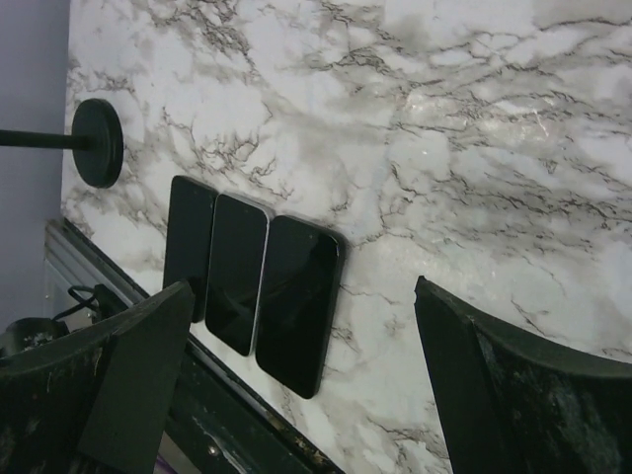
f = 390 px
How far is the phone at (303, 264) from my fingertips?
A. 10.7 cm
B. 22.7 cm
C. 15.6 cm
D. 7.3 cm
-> C. 15.6 cm
